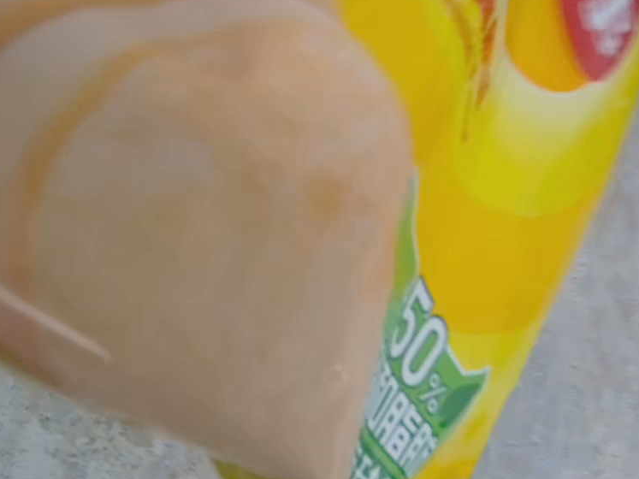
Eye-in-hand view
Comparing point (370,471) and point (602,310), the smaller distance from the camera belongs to point (370,471).
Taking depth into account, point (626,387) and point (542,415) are 43 millimeters apart.
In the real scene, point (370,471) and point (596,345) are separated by 143 millimeters, point to point.
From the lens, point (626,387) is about 219 millimeters away.
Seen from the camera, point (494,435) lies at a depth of 193 millimeters.
